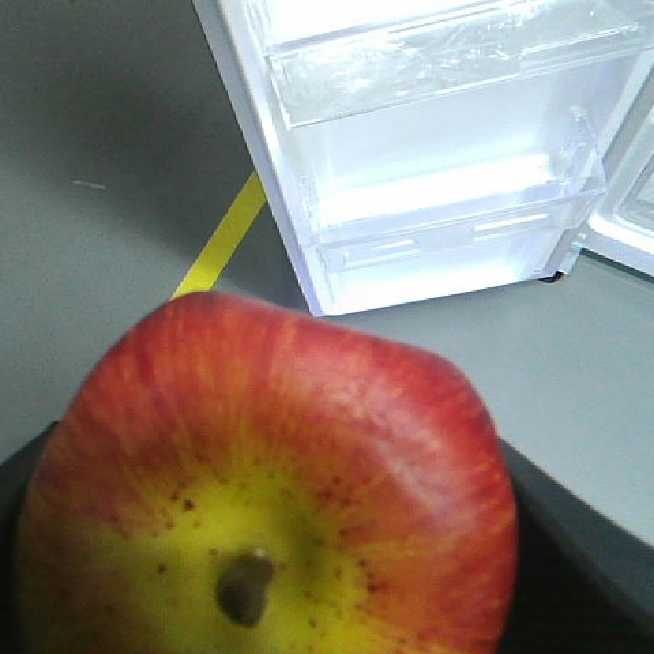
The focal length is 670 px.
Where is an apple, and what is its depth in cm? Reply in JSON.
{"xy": [277, 462], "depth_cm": 8.6}
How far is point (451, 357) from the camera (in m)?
1.103
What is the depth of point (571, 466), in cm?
101.2
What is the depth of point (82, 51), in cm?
151.5
